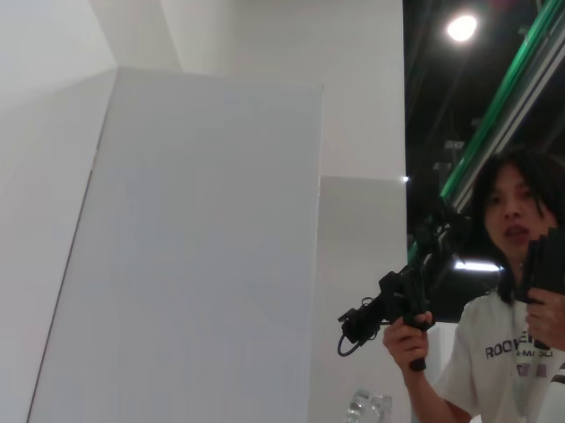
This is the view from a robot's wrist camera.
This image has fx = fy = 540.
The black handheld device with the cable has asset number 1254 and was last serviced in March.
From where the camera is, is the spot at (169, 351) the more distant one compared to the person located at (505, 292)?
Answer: no
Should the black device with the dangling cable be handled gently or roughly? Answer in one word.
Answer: Gently
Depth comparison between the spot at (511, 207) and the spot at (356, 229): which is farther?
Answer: the spot at (356, 229)
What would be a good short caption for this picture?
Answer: Person holding black devices beside white panels
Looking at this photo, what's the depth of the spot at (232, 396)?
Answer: 77.9 cm
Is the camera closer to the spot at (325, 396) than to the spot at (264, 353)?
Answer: no
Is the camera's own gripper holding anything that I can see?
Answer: Nothing visible
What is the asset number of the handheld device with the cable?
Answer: 1254
